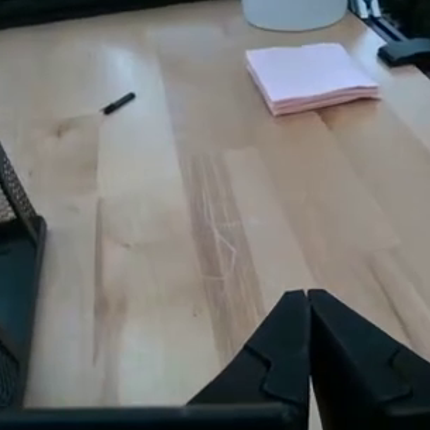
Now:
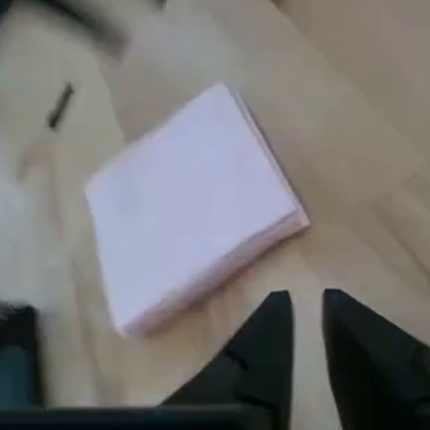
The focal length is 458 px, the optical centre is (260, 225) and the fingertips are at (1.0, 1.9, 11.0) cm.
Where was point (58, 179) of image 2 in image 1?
[100, 148]
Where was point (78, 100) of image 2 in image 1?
[136, 104]
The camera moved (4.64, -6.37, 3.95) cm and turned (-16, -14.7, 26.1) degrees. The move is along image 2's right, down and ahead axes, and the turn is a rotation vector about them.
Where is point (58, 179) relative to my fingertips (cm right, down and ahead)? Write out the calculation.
Same point in image 1: (100, 148)
Lens distortion: small
Without the rotation = (100, 148) rotated by (16, 14.7, -26.1) degrees = (168, 75)
Disparity in x = 168 - 58 = 110 px
Pixels from centre = 168 - 260 = -92 px
Depth = (focal length * move right - pixels from centre * move ahead) / disparity = (458 * 4.64 - (-92) * 3.95) / 110 = (2125.12 - (-363.4)) / 110 = 2488.52 / 110 = 22.6 cm
Right of the camera = (x - centre x) * depth / focal length = (58 - 260) * 22.6 / 458 = -10.0 cm
Down from the camera = (y - centre y) * depth / focal length = (179 - 225) * 22.6 / 458 = -2.3 cm
Offset = (right, down, depth) - fingertips = (-10.0, -2.3, 22.6) - (1.0, 1.9, 11.0) = (-11.0, -4.2, 11.6) cm
If I closed now, would that point be between the fingertips? no
